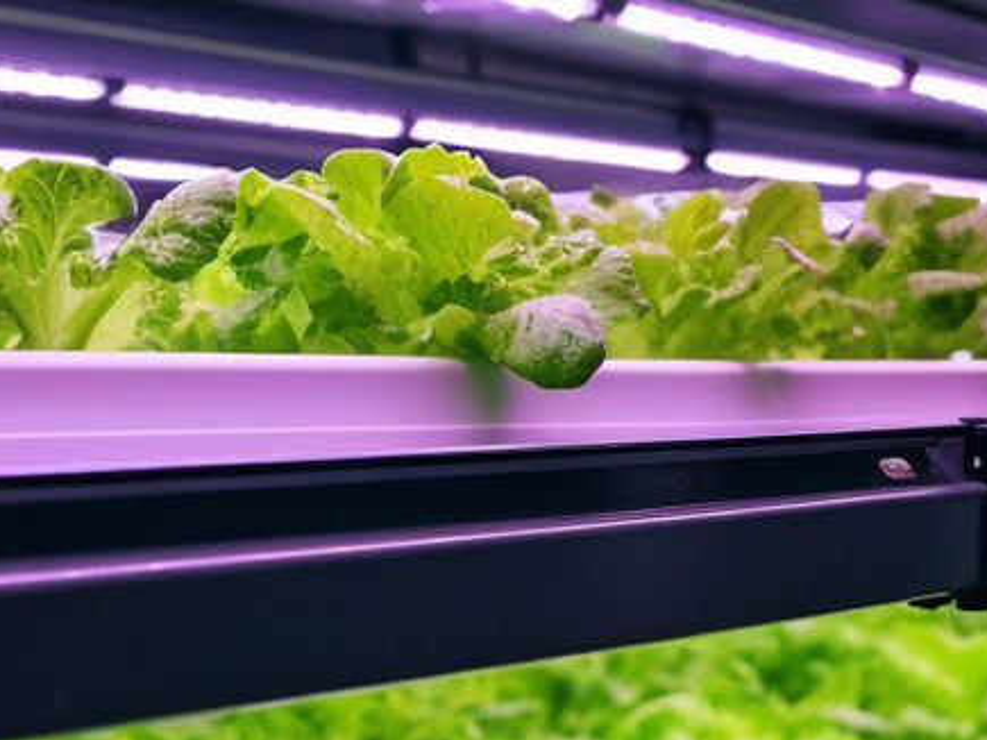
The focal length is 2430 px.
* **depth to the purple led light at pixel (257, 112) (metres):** 2.66
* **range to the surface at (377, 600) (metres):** 1.42
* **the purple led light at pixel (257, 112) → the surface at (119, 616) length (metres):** 1.43
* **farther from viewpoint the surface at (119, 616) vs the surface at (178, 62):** surface at (178, 62)
